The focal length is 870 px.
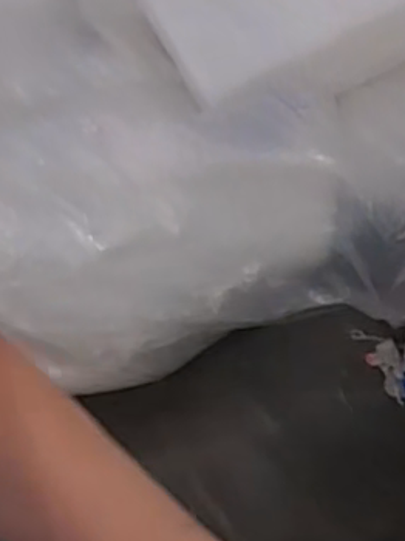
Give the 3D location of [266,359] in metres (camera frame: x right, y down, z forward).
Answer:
(0.116, 0.162, 1.581)

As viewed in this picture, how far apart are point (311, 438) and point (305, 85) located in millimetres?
610

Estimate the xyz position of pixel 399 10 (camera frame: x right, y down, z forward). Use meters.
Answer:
(0.304, -0.393, 1.398)

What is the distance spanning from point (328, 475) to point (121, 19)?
2.800ft

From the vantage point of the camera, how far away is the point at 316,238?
132.3 centimetres

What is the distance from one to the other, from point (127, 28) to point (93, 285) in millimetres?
539

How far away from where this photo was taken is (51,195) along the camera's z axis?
1.198m

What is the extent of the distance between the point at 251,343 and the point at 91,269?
472mm

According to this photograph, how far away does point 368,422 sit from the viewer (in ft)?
5.021

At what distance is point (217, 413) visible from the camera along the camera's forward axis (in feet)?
5.147

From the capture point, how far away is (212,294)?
1.296 meters

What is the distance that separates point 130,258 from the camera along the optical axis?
47.46 inches

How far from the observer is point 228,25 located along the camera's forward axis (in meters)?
1.529

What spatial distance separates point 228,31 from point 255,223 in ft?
1.326

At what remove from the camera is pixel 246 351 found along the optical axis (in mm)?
1584

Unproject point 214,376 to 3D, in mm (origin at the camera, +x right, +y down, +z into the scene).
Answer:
(21, 193, 1583)

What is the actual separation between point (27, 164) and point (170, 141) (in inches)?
7.41

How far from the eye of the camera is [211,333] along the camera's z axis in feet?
4.488
